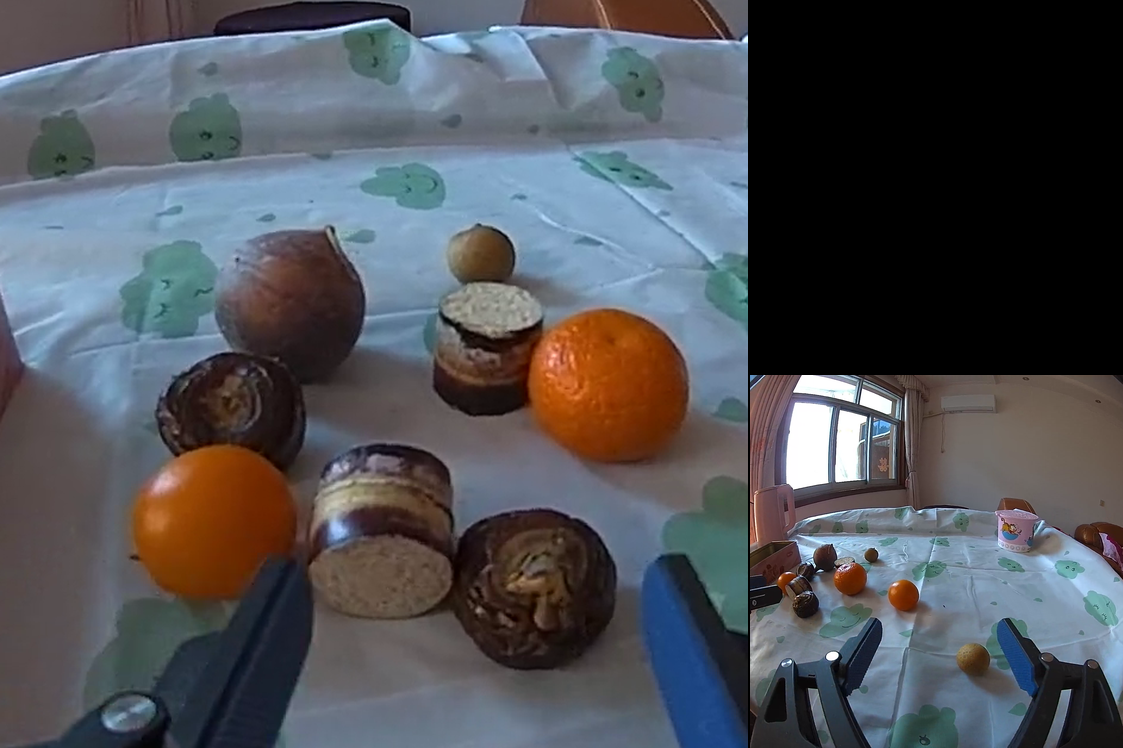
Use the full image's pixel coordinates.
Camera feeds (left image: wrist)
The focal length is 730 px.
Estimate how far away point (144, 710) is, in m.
0.070
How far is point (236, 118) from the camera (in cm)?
39.8
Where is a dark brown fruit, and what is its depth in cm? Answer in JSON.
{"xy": [535, 600], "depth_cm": 14.4}
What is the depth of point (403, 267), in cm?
29.7
